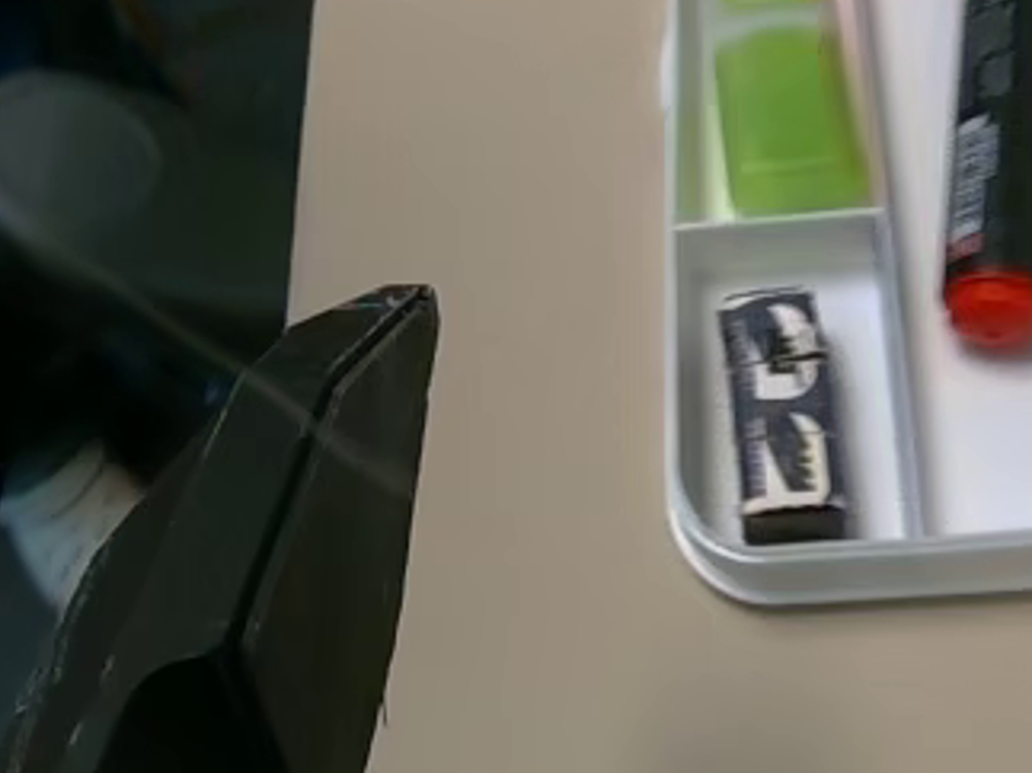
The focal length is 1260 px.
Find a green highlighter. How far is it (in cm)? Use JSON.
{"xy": [784, 97], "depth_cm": 23.7}
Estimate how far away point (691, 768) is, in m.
0.18
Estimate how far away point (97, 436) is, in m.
0.95
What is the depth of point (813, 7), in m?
0.25
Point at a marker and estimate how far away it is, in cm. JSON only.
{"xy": [995, 241], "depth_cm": 21.1}
